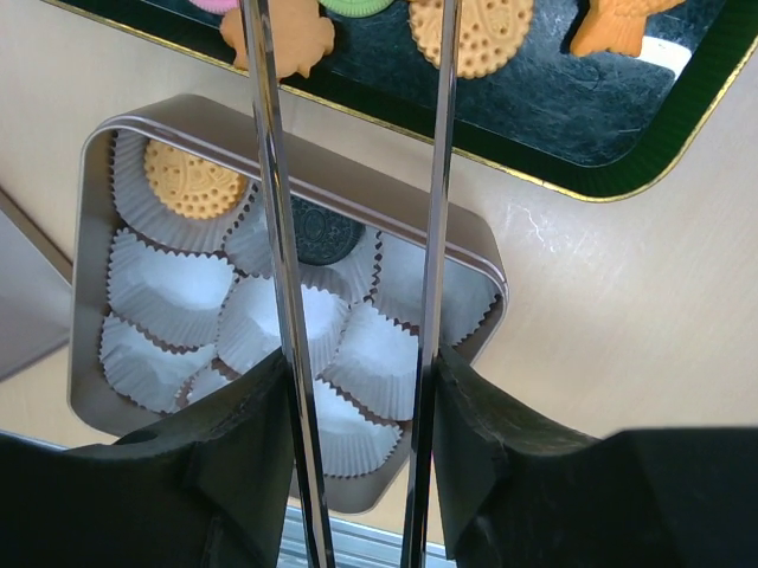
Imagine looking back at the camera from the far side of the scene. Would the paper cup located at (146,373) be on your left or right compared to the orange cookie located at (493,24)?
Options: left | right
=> right
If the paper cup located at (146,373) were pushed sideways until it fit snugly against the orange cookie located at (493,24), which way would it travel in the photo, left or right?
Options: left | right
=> right
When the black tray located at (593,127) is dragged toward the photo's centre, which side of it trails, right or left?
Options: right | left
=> right
